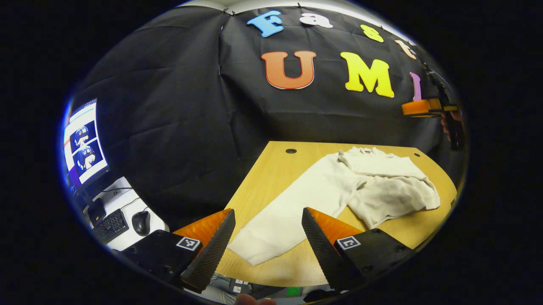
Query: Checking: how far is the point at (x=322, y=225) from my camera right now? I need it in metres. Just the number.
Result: 0.099
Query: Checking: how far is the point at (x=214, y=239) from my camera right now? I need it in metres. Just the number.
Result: 0.077
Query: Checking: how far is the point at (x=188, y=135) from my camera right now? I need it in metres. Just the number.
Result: 0.592
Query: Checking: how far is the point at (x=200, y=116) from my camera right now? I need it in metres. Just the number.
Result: 0.621
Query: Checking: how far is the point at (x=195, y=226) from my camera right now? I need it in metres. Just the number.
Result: 0.089
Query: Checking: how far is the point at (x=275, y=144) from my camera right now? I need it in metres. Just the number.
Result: 0.716
